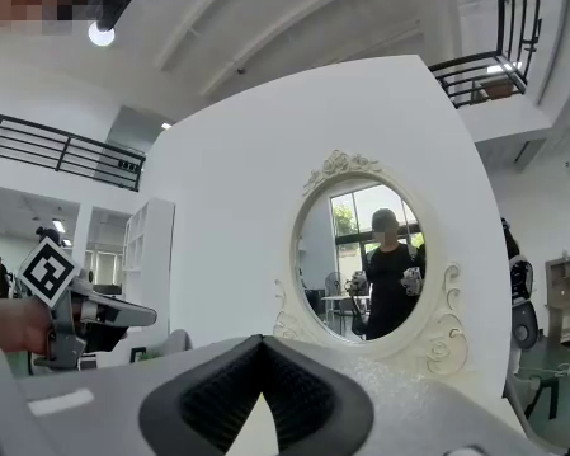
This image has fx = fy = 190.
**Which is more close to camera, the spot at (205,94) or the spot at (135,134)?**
When the spot at (205,94) and the spot at (135,134) are compared by distance to the camera, the closer is the spot at (135,134).

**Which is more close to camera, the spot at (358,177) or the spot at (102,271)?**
When the spot at (358,177) and the spot at (102,271) are compared by distance to the camera, the closer is the spot at (358,177).

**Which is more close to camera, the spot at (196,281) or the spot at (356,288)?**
When the spot at (196,281) and the spot at (356,288) are compared by distance to the camera, the closer is the spot at (356,288).

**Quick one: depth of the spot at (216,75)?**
The depth of the spot at (216,75) is 3.90 m.

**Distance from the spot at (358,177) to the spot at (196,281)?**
From the spot at (196,281) to the spot at (358,177) it is 1.09 m.

